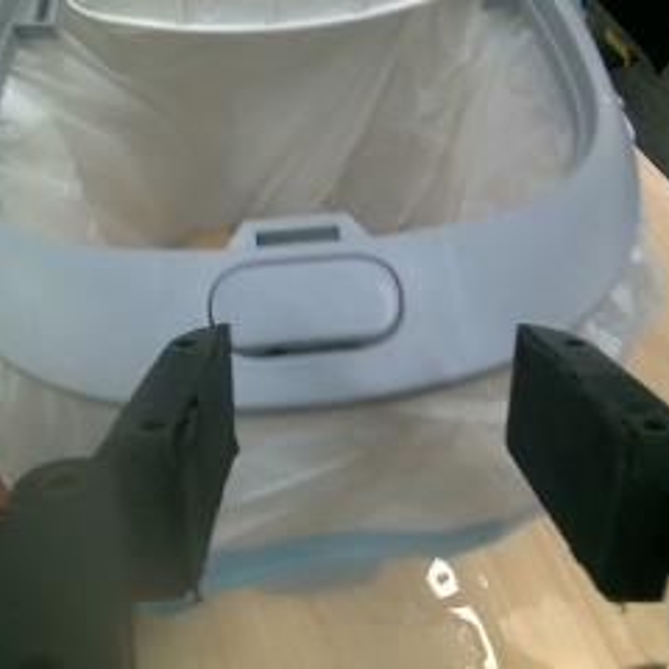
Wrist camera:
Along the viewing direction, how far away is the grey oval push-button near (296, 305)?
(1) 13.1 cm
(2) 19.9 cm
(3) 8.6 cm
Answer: (1) 13.1 cm
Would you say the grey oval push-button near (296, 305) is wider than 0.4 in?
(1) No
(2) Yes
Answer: (2) Yes
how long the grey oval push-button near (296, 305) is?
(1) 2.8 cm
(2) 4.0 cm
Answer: (2) 4.0 cm
